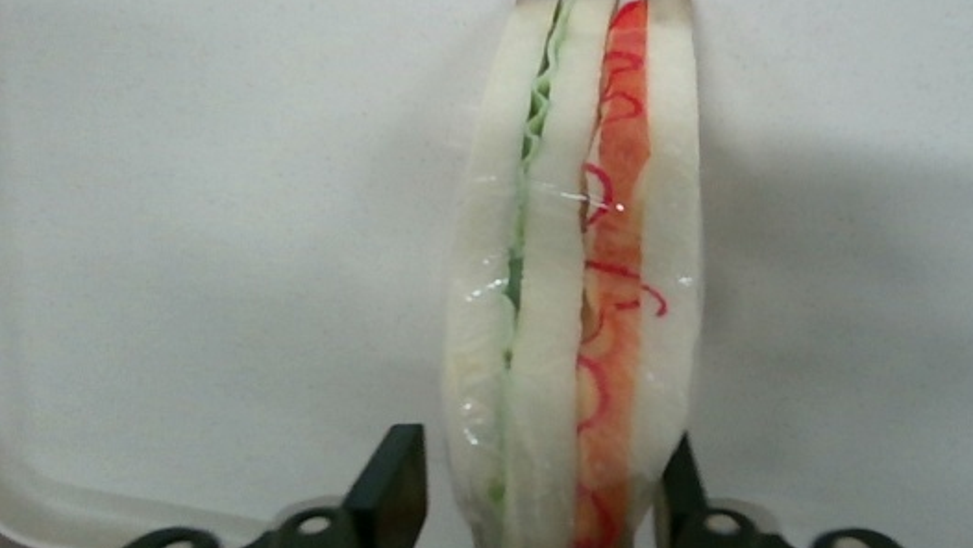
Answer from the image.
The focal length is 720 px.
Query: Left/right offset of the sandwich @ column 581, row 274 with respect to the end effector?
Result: right 0.9 cm
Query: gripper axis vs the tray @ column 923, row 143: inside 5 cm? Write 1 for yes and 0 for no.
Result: 0
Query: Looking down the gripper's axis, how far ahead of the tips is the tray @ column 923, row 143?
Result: 4.3 cm
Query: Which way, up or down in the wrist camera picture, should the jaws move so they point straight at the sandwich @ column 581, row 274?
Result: up
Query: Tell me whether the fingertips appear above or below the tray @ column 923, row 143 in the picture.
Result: below
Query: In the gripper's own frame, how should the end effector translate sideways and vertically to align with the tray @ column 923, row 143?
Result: right 10.2 cm, up 6.9 cm
